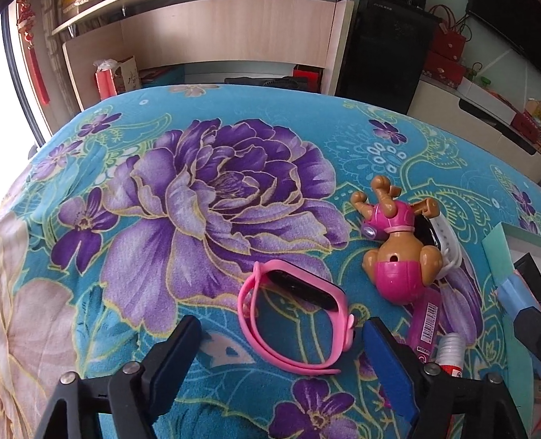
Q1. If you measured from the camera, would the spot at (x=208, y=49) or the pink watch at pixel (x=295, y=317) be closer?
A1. Closer: the pink watch at pixel (x=295, y=317)

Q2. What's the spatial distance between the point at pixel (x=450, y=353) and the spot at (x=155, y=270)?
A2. 18.3 cm

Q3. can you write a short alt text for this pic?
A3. a robot gripper reaches over a floral cloth with a wristband, a toy and some small items on it.

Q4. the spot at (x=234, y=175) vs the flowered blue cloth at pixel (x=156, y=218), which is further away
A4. It's the spot at (x=234, y=175).

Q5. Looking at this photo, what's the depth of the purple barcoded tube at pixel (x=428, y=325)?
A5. Estimated at 11.1 cm.

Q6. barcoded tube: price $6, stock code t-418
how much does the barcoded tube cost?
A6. $6

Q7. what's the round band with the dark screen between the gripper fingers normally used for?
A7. wearing on the wrist

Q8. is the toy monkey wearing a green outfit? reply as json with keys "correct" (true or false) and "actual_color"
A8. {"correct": false, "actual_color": "pink"}

